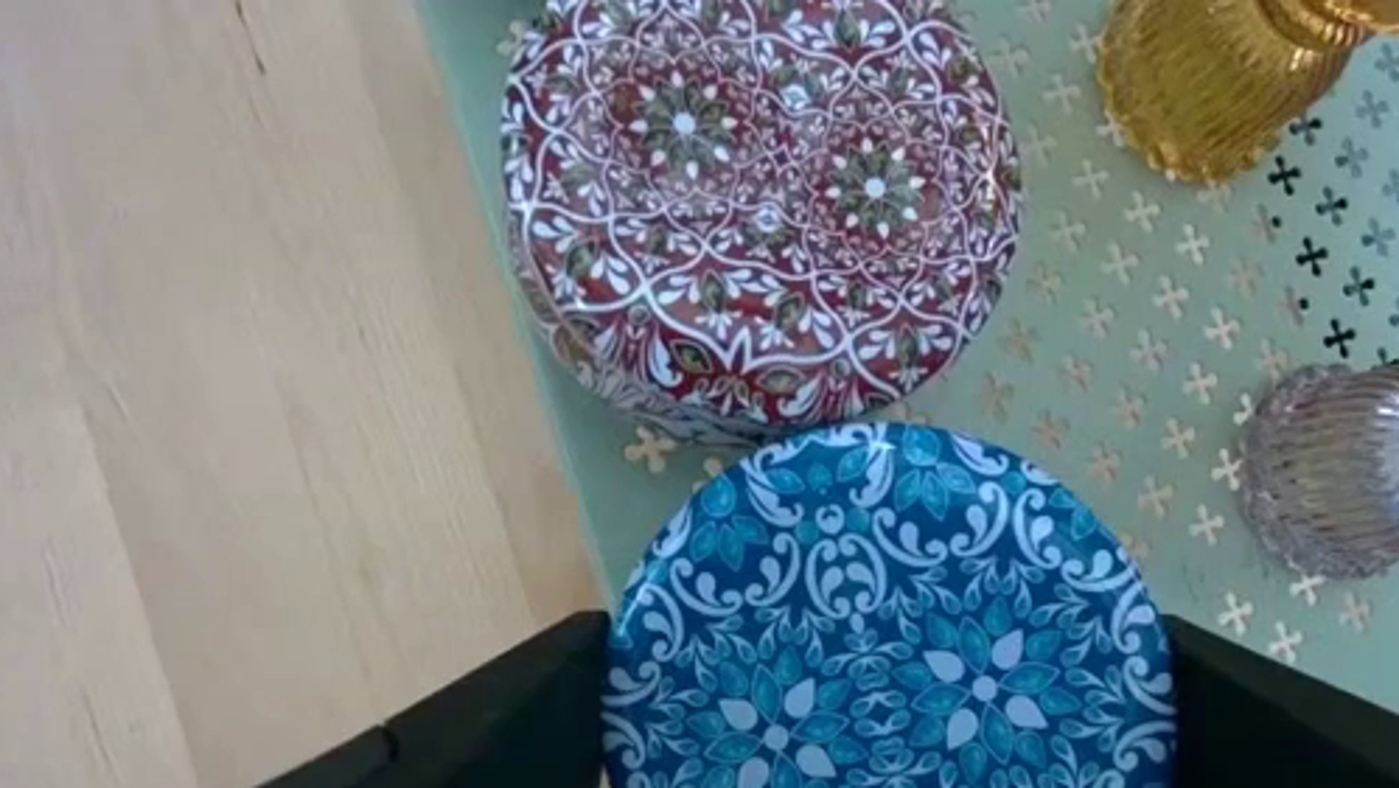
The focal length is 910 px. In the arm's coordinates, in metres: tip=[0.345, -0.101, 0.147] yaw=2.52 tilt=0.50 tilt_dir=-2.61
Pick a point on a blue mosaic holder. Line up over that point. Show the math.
Blue mosaic holder: pixel (887, 716)
Going straight down, the gripper lands at: (887, 657)
Error right in the picture: about -0.006 m
Error up in the picture: about -0.004 m
Picture right, in the arm's axes = (cos(yaw), sin(yaw)) = (cos(2.52), sin(2.52)) = (-0.813, 0.582)
Picture up, in the arm's axes = (-sin(yaw), cos(yaw)) = (-0.582, -0.813)
Move = error right * picture right + error up * picture up = -0.006 * (-0.813, 0.582) + (-0.004) * (-0.582, -0.813) = (0.007, 0.000) m
Target = tip + move = (0.345, -0.101) + (0.007, 0.000) = (0.352, -0.101) m
Length of the move = sqrt(0.007^2 + 0.000^2) = 0.007 m
Lined up already (within 0.02 m)? 0.007 < 0.02, so yes
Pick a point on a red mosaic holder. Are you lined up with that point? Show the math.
Red mosaic holder: pixel (761, 200)
Going straight down, the gripper lands at: (887, 657)
Error right in the picture: about -0.019 m
Error up in the picture: about 0.050 m
Picture right, in the arm's axes = (cos(yaw), sin(yaw)) = (cos(2.52), sin(2.52)) = (-0.813, 0.582)
Picture up, in the arm's axes = (-sin(yaw), cos(yaw)) = (-0.582, -0.813)
Move = error right * picture right + error up * picture up = -0.019 * (-0.813, 0.582) + 0.050 * (-0.582, -0.813) = (-0.014, -0.052) m
Target = tip + move = (0.345, -0.101) + (-0.014, -0.052) = (0.331, -0.153) m
Length of the move = sqrt((-0.014)^2 + (-0.052)^2) = 0.054 m
Lined up (within 0.02 m)? 0.054 >= 0.02, so no
